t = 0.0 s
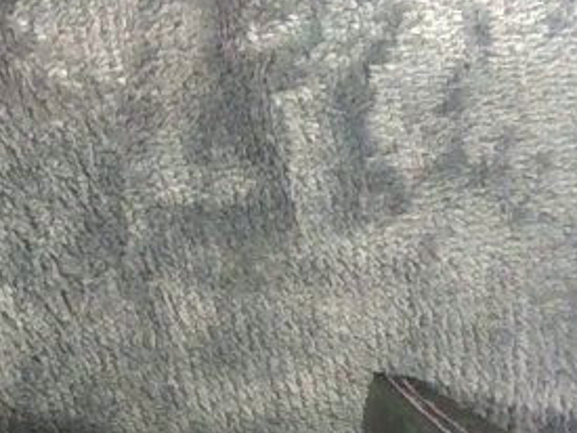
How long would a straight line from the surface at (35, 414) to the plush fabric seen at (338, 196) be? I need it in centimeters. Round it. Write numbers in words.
Six centimetres.
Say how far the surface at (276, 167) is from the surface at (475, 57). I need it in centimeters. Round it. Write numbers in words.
Four centimetres.
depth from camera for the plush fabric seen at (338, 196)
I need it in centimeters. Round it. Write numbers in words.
Fourteen centimetres.
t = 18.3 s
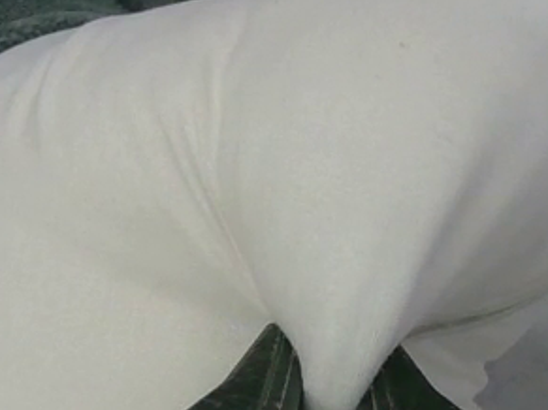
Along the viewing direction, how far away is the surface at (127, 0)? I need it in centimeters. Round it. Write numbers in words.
Thirty centimetres.
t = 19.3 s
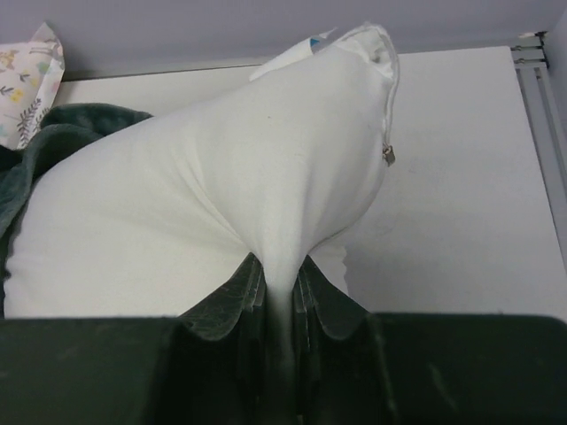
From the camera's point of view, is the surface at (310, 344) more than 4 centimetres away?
Yes.
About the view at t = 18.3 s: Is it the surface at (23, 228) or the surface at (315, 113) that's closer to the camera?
The surface at (315, 113).
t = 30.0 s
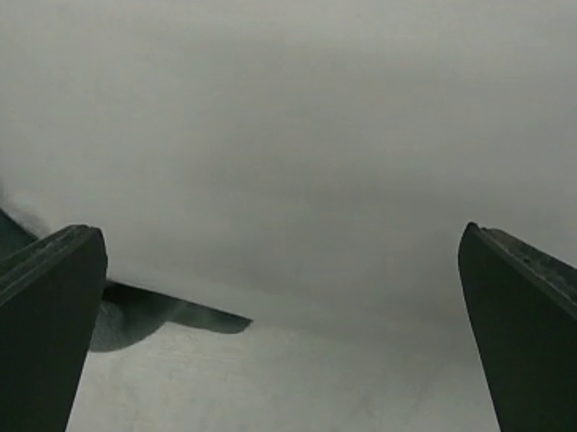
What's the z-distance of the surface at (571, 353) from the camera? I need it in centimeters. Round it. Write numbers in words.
Ten centimetres.
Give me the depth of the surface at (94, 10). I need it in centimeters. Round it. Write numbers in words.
Eighteen centimetres.
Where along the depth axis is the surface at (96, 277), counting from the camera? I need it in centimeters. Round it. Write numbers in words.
Fifteen centimetres.
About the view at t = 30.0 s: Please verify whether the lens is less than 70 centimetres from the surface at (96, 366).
Yes.
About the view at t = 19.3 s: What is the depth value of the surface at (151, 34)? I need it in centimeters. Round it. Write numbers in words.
Sixty-five centimetres.
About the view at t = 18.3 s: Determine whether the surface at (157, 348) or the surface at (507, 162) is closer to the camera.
The surface at (507, 162).
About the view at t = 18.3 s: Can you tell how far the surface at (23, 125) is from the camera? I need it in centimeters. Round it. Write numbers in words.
Twenty centimetres.
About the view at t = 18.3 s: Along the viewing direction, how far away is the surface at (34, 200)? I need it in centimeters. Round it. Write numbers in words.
Nineteen centimetres.
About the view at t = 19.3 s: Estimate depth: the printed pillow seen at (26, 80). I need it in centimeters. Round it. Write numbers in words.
Sixty-five centimetres.
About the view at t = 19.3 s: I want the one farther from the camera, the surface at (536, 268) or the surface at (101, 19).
The surface at (101, 19).
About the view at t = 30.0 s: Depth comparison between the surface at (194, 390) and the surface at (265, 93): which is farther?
The surface at (194, 390).
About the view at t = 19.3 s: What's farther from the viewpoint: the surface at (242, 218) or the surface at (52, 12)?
The surface at (52, 12).
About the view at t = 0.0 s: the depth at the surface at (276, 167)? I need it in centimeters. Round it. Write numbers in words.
Fourteen centimetres.
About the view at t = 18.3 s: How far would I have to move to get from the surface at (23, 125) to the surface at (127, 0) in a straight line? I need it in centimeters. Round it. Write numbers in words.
Twelve centimetres.
